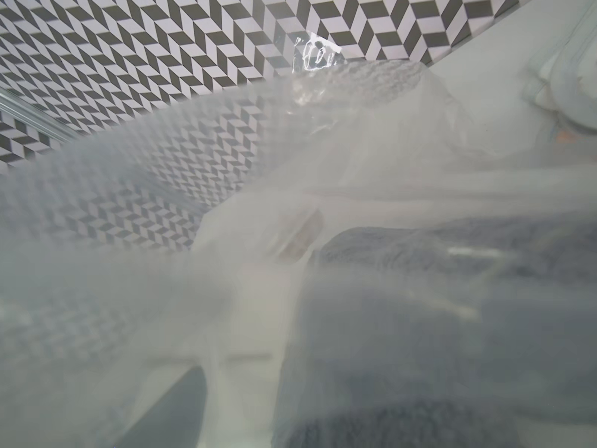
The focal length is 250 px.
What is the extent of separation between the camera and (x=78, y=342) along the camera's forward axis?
6.5 centimetres

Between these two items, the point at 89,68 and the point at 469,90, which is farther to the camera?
the point at 89,68

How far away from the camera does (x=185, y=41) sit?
0.368 m

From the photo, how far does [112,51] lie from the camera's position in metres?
0.387

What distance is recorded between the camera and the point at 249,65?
0.391 metres

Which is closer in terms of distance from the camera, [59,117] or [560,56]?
[560,56]

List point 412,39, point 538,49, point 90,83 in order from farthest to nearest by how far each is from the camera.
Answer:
point 90,83 → point 412,39 → point 538,49

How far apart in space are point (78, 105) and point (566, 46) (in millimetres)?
728

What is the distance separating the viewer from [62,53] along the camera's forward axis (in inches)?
15.51

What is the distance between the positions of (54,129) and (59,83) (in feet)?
0.433

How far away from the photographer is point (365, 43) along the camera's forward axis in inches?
13.83

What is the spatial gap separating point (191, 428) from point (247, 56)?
0.430 m

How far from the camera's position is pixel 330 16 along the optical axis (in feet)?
1.090

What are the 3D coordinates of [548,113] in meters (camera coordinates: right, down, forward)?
(0.208, -0.086, 0.226)

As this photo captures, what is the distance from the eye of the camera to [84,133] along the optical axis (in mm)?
550

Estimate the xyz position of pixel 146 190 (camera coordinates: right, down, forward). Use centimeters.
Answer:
(-5.8, -1.2, 9.2)

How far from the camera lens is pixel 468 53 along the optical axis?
0.994ft

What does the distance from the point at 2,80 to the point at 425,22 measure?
0.739 m

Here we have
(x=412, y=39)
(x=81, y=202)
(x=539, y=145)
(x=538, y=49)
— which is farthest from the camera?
(x=412, y=39)

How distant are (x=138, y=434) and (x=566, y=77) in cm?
33.3

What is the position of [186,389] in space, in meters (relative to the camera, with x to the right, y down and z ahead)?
(-0.032, 0.044, 0.068)

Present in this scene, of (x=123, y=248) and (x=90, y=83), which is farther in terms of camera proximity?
(x=90, y=83)

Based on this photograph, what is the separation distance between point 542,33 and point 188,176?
351 millimetres
